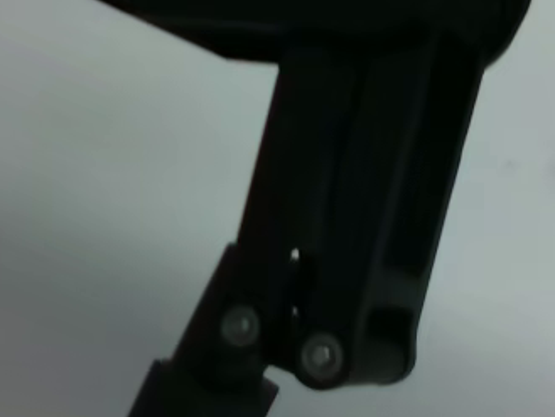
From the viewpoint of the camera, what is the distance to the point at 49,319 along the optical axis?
0.824ft

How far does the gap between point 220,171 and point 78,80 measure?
0.164 ft

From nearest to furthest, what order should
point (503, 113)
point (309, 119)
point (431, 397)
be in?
point (309, 119)
point (431, 397)
point (503, 113)

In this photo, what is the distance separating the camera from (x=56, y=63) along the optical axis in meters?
0.29

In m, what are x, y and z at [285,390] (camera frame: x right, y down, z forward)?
(0.002, 0.045, 0.252)

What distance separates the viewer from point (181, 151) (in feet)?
0.94

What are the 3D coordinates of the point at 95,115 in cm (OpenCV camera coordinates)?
(-5.1, -2.6, 28.7)

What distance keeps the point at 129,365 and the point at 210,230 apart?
0.04 metres

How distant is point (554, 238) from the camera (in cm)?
29.0

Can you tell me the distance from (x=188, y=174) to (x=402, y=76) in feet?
0.61

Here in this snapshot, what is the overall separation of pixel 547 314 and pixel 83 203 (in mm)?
125

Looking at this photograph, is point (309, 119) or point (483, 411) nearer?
point (309, 119)

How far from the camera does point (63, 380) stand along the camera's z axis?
24.3 cm

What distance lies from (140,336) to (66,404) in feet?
0.08

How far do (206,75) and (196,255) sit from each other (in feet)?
0.20

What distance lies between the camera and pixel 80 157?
27.8 centimetres

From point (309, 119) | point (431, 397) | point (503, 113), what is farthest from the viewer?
point (503, 113)

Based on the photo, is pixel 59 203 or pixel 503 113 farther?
pixel 503 113

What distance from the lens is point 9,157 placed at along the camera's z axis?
0.28 m

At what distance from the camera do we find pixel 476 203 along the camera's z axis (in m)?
0.29

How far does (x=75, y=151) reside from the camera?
0.28m

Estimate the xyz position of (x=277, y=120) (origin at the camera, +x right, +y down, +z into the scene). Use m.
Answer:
(0.000, -0.009, 0.102)

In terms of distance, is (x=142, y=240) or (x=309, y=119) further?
(x=142, y=240)
